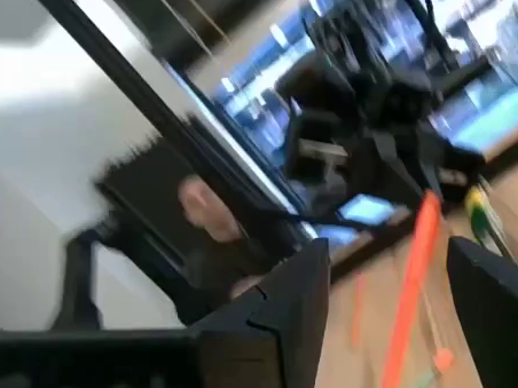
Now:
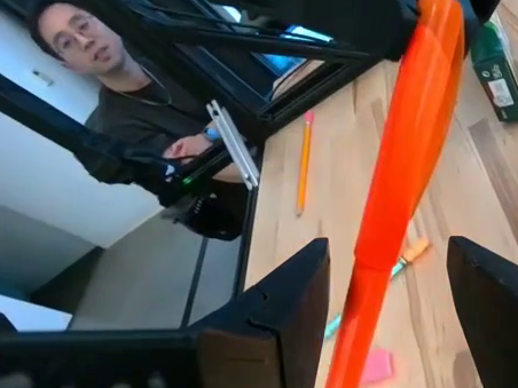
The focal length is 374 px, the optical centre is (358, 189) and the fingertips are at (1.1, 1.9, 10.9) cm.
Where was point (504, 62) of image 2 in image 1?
[493, 232]
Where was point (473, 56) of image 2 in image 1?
[472, 228]
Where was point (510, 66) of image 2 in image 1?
[498, 234]
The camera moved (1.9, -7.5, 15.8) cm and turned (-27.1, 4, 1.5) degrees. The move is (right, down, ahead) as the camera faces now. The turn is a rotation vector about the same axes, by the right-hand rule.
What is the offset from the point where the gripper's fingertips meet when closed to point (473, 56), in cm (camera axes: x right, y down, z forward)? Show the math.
Match in image 1: (472, 228)
Lens distortion: small
Corrected for the turn = (472, 228) rotated by (27.1, -4, -1.5) degrees = (449, 42)
Parallax in x = 449 - 473 = -24 px
Pixels from centre = 449 - 358 = 91 px
Depth = (focal length * move right - pixels from centre * move ahead) / parallax = (374 * 1.9 - 91 * 15.8) / (-24) = (710.6 - 1437.8) / (-24) = -727.2 / (-24) = 30.3 cm
Right of the camera = (x - centre x) * depth / focal length = (473 - 358) * 30.3 / 374 = 9.3 cm
Down from the camera = (y - centre y) * depth / focal length = (56 - 189) * 30.3 / 374 = -10.8 cm
From the fingertips = (right, down, depth) - fingertips = (9.3, -10.8, 30.3) - (1.1, 1.9, 10.9) = (8.2, -12.7, 19.4) cm
If I closed now, would that point be between the fingertips? no
